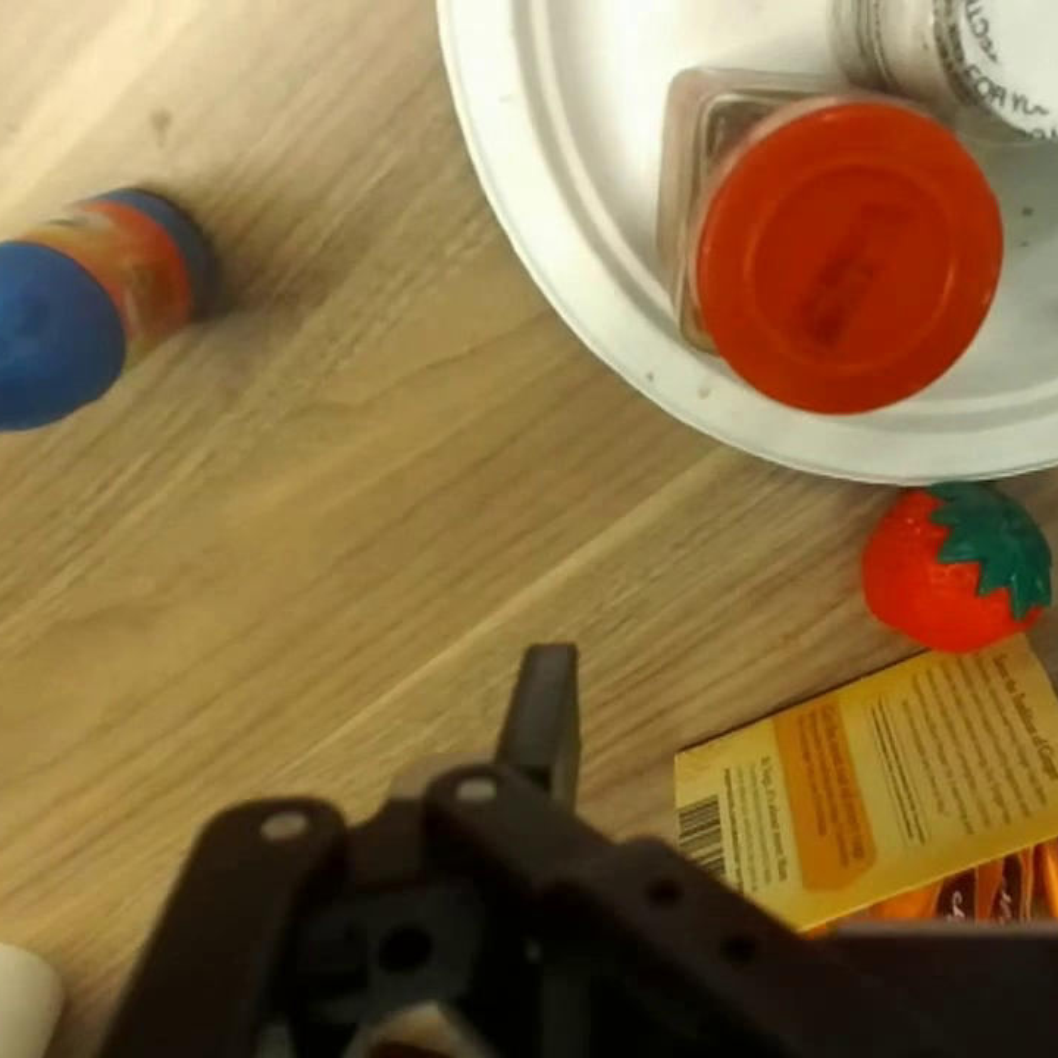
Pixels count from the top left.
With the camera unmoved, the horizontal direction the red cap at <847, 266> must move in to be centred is left.
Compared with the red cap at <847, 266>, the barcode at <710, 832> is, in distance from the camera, farther.
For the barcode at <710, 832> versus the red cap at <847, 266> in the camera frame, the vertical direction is down.
